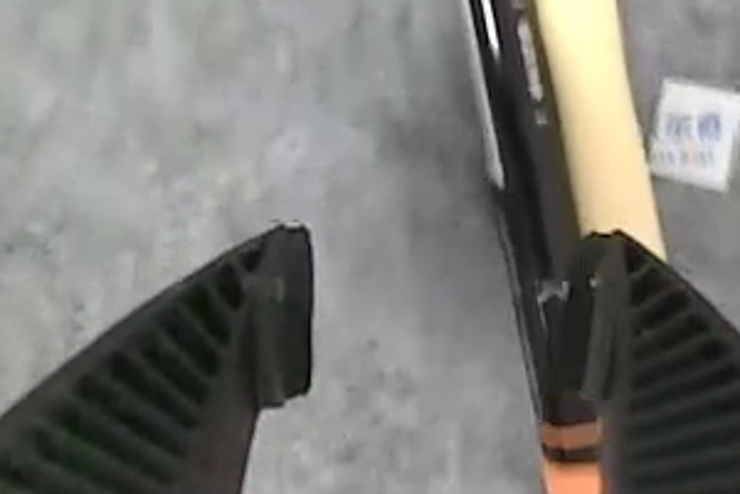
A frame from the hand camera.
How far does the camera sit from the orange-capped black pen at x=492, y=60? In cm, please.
14.7 cm
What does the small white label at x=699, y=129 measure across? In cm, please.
1.3 cm
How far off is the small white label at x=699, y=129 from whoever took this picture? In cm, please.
15.9 cm
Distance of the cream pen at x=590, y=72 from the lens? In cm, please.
14.7 cm
